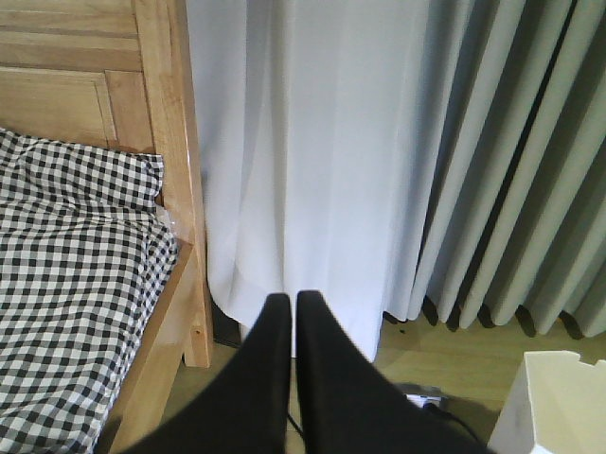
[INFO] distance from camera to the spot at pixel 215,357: 126.4cm
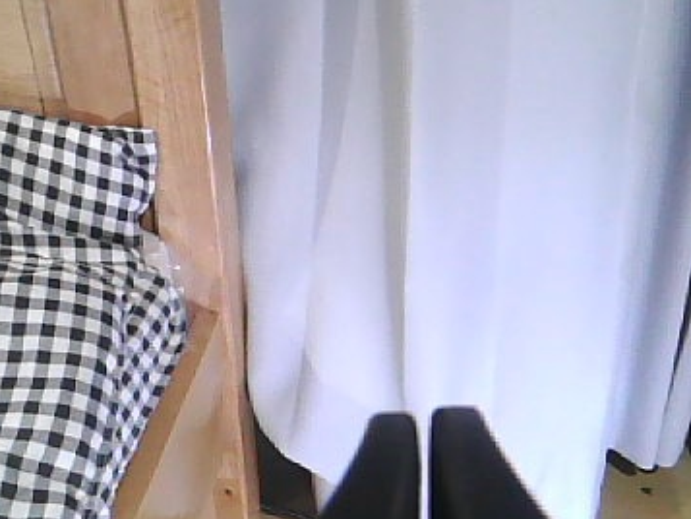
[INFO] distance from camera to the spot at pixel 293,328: 103.1cm
